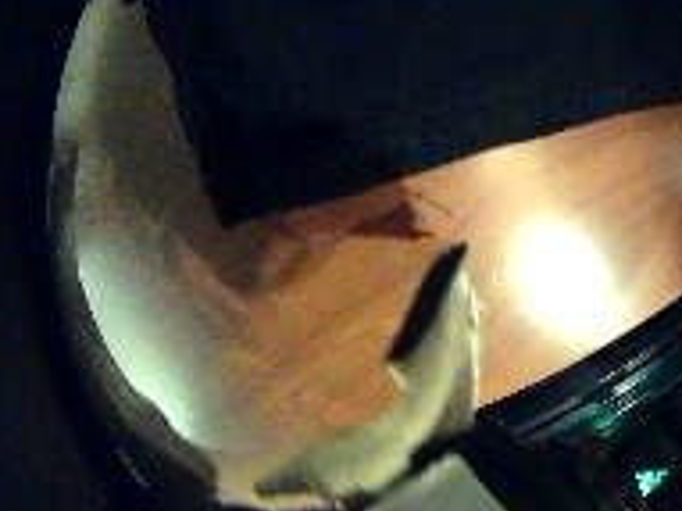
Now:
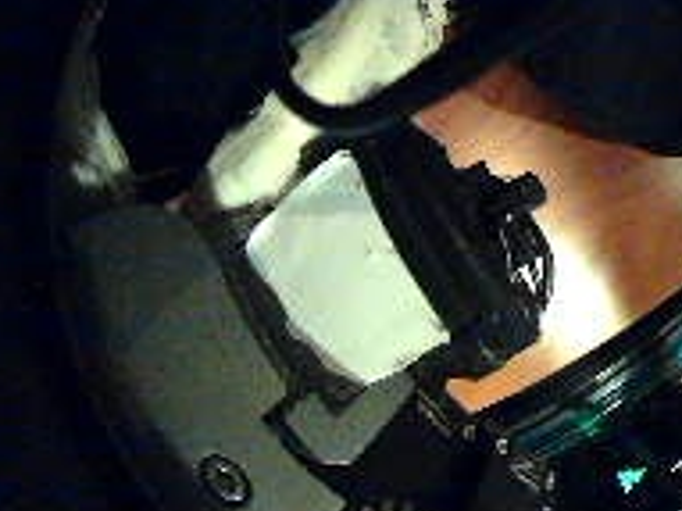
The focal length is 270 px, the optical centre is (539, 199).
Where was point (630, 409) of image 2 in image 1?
[651, 405]
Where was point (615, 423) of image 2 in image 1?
[636, 421]
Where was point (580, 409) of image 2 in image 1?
[599, 405]
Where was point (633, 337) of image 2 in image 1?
[665, 322]
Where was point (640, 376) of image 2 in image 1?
[667, 368]
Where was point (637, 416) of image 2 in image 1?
[660, 413]
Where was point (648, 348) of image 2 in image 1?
[679, 335]
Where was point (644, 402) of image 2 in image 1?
[666, 397]
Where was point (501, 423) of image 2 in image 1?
[508, 421]
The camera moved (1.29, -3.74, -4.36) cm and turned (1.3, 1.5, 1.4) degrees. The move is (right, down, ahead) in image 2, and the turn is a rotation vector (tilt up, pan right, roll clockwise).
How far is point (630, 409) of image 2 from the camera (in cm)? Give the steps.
In image 1: (651, 405)
Lens distortion: too large to triangulate
Depth ≈ 32.5 cm
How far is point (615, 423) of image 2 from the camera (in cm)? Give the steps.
In image 1: (636, 421)
Lens distortion: too large to triangulate
Depth ≈ 32.1 cm
